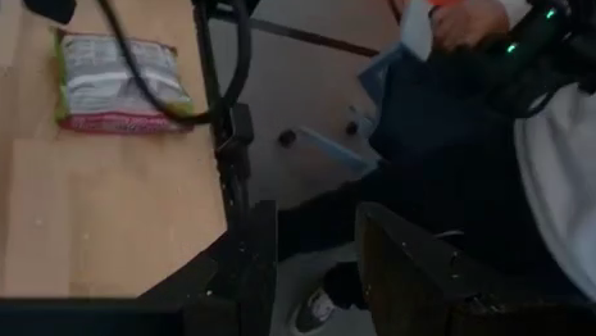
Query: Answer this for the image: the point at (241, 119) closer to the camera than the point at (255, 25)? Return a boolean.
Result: true
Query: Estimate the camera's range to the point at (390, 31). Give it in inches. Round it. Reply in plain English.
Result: By my estimate, the point at (390, 31) is 106 inches from the camera.
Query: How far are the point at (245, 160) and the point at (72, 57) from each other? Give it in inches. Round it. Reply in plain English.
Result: The direct distance between the point at (245, 160) and the point at (72, 57) works out to 8 inches.
